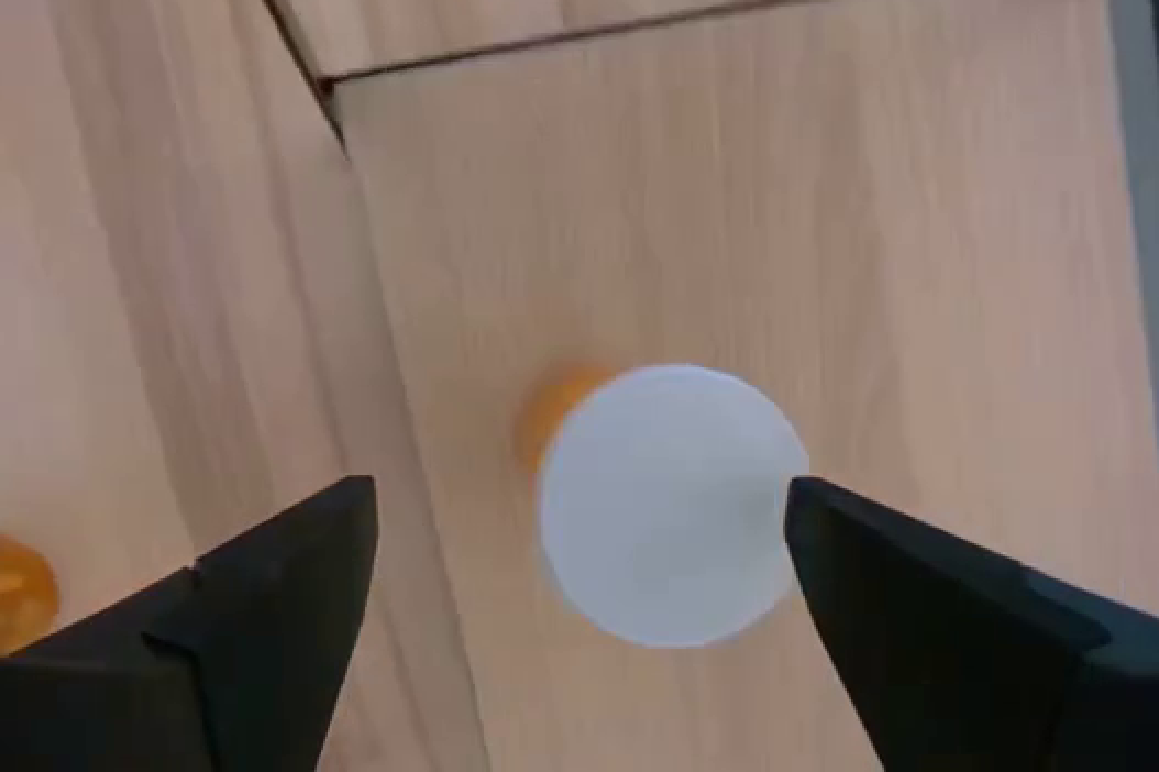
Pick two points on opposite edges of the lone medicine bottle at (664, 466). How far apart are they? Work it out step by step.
Actual size: about 4.6 cm
Opposite edges: (662, 366), (668, 647)
Size in the image = sqrt((668 - 662)^2 + (647 - 366)^2) = 281 px
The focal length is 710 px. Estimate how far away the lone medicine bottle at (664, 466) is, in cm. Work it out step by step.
Depth = focal length * actual size / size in the image = 710 * 4.6 / 281 = 11.6 cm
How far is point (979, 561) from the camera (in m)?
0.076
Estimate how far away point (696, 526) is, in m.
0.114
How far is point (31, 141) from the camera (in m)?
0.203
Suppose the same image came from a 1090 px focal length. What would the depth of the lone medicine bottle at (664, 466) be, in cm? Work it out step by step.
Depth = focal length * actual size / size in the image = 1090 * 4.6 / 281 = 17.8 cm
